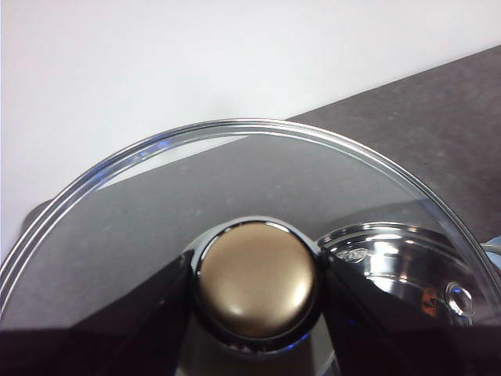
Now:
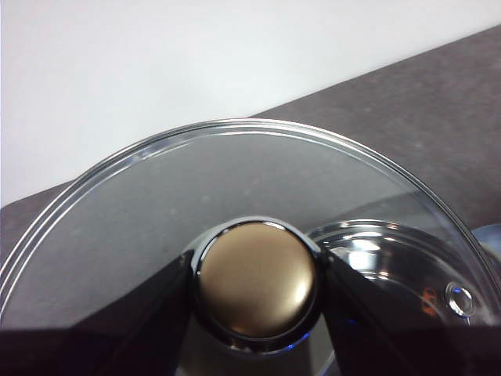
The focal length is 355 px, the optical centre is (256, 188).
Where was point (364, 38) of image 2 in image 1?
[388, 49]
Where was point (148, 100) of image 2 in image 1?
[178, 105]
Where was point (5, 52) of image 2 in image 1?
[50, 57]
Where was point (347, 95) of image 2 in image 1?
[370, 104]
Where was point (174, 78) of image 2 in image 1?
[203, 85]
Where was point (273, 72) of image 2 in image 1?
[298, 80]
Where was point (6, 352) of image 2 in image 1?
on the gripper
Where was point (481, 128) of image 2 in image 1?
out of view
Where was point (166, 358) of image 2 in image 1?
on the gripper
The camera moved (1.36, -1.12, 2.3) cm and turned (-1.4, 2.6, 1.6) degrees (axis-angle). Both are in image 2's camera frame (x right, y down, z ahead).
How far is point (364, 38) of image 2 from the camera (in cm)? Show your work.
Match in image 1: (388, 49)
Lens distortion: small
Corrected for the turn = (388, 49) rotated by (1.4, -2.6, -1.6) degrees = (367, 38)
Shift in x = 367 - 364 = 3 px, too small to triangulate
Depth ≈ 76.4 cm
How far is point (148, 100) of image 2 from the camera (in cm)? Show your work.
Match in image 1: (178, 105)
Lens distortion: small
Corrected for the turn = (178, 105) rotated by (1.4, -2.6, -1.6) degrees = (158, 97)
Shift in x = 158 - 148 = 10 px
Pixels from centre = 158 - 256 = -98 px
Depth = (focal length · move right - pixels from centre · move ahead) / shift = (355 · 1.36 - (-98) · 2.3) / 10 = (482.8 - (-225.4)) / 10 = 708.2 / 10 = 70.8 cm
